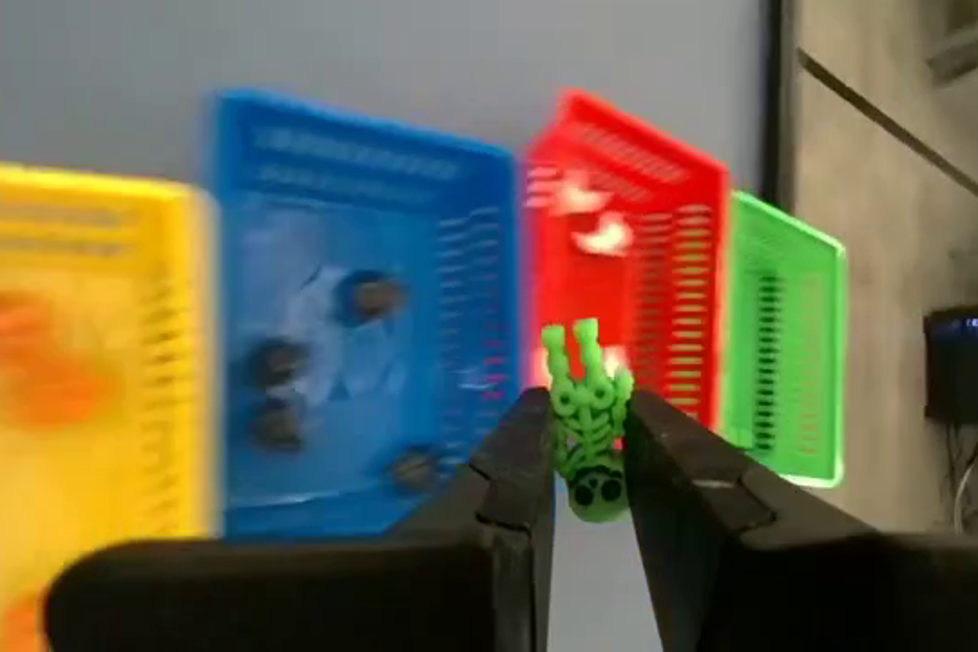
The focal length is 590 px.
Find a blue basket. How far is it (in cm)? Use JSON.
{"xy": [368, 201], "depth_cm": 24.9}
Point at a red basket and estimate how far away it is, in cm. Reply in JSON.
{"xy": [625, 189], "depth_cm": 32.3}
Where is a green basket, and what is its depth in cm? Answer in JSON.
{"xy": [783, 413], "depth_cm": 37.1}
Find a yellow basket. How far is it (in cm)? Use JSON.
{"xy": [89, 243], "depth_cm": 18.3}
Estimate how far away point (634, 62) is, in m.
0.360
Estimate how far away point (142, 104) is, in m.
0.212
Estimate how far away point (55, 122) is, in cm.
19.7
